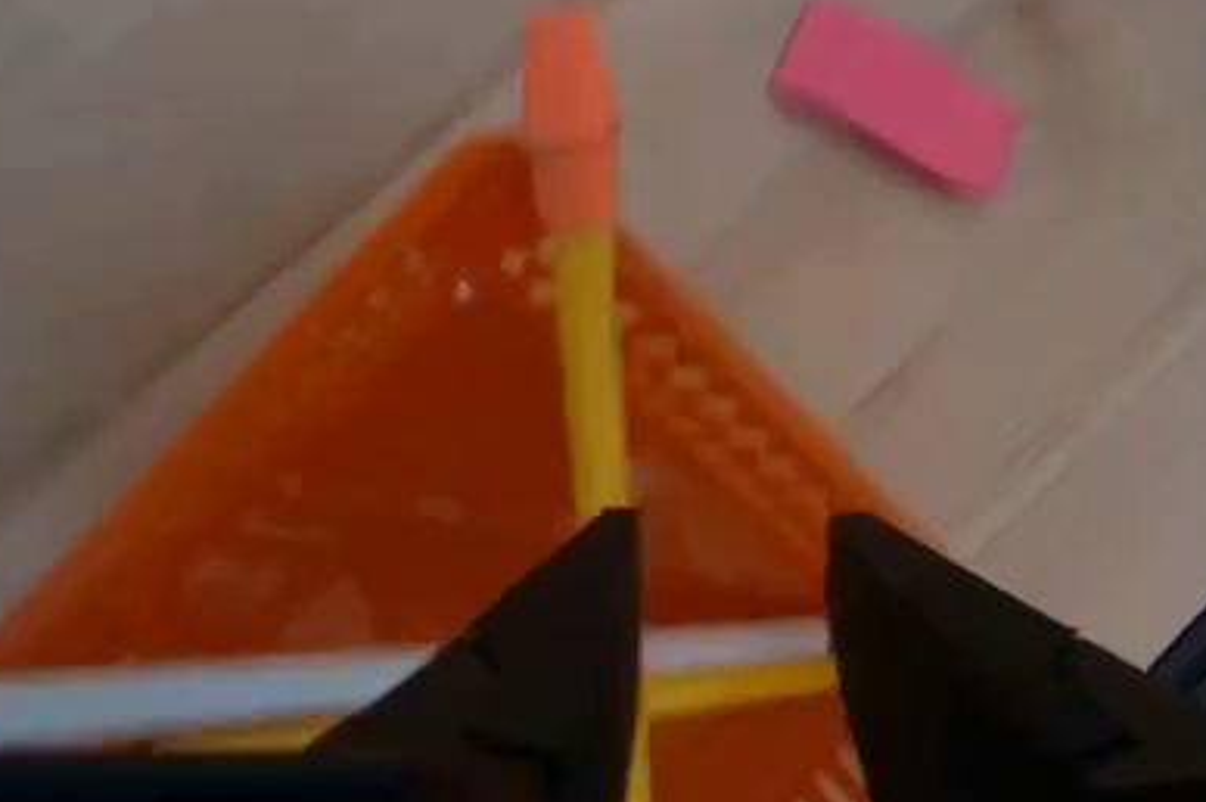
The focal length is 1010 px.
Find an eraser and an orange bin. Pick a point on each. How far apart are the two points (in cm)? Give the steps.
Eraser: pixel (868, 73), depth ≈ 21.1 cm
Orange bin: pixel (349, 505), depth ≈ 18.7 cm
Offset across the image ≈ 13.5 cm
Depth offset = 21.1 - 18.7 = 2.4 cm
Distance = √(offset across the image² + depth offset²) = √(13.5² + 2.4²) = 13.7 cm
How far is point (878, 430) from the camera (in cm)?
23.3
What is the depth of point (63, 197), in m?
0.170
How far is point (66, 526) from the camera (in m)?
0.179
